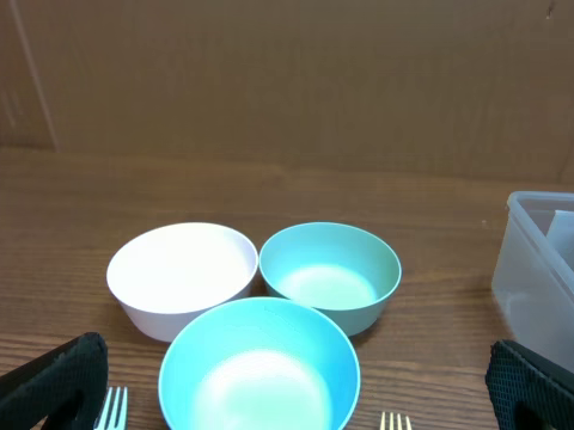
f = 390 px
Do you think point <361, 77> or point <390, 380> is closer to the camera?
point <390, 380>

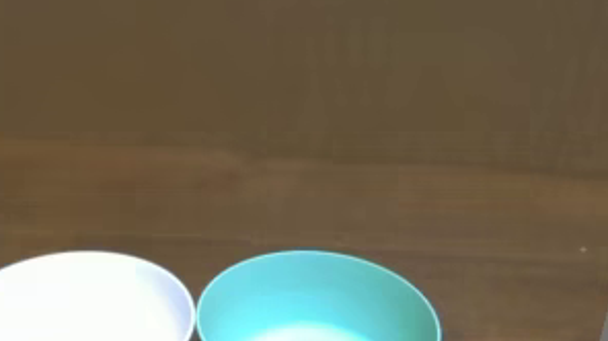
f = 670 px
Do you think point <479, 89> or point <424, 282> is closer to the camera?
point <424, 282>

